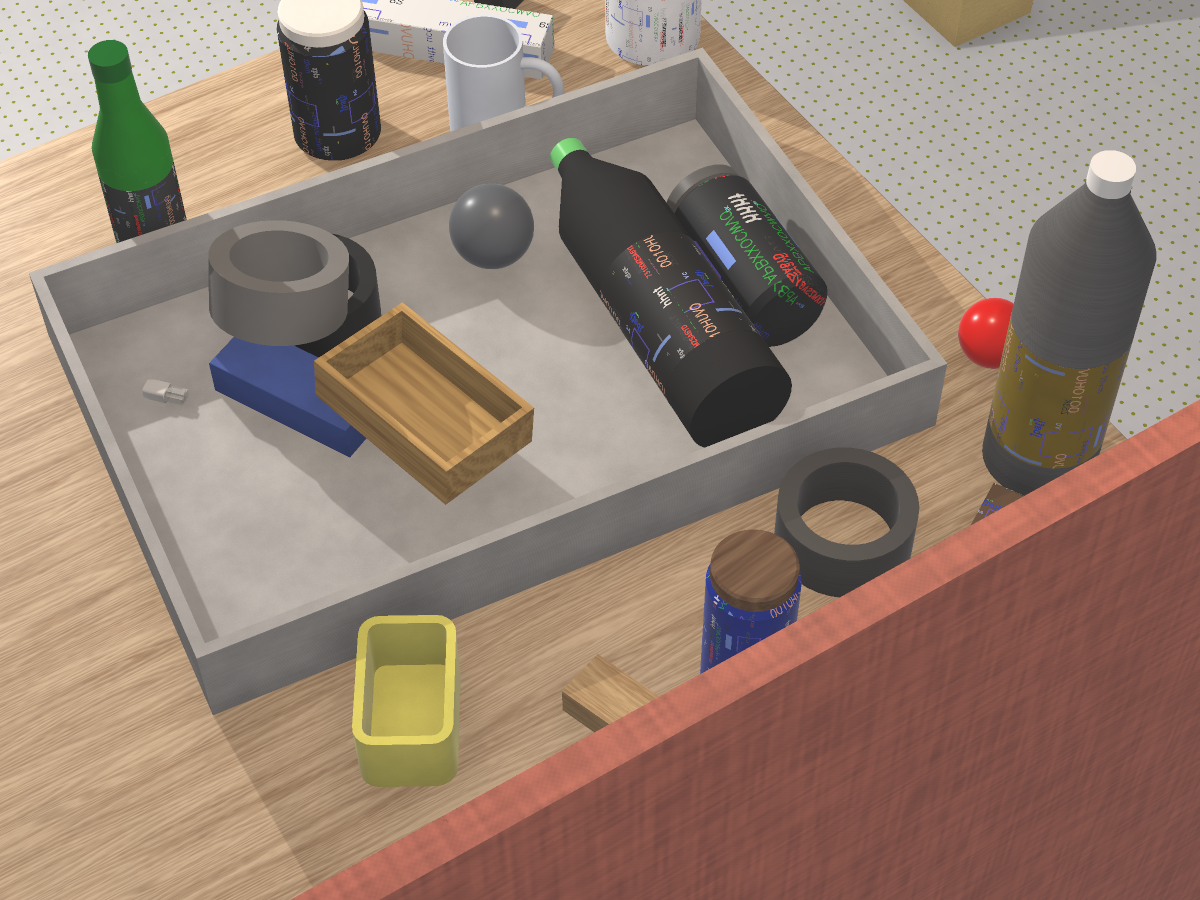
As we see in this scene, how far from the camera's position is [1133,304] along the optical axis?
4.781ft

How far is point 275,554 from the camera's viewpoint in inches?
62.49

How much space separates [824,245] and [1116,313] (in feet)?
1.055

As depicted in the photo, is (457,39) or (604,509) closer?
(604,509)

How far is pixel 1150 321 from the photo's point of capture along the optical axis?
2715 mm

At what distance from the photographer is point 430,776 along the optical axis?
1458 mm

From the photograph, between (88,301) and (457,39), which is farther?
(457,39)

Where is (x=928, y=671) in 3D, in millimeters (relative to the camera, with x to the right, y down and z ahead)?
(162, 109, 1045)

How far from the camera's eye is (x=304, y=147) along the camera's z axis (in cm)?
184.4

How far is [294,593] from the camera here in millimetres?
1565

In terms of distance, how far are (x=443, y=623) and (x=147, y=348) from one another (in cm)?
40.1

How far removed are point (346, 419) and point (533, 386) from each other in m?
0.160

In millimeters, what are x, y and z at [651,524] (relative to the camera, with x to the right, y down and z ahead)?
(39, 56, 1582)

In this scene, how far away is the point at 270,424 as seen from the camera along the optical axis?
5.462 ft

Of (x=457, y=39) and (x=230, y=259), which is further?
(x=457, y=39)

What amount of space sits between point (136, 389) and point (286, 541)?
0.658ft

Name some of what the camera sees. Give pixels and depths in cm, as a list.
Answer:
- block (281, 390): 164.1 cm

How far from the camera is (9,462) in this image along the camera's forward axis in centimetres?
164.6
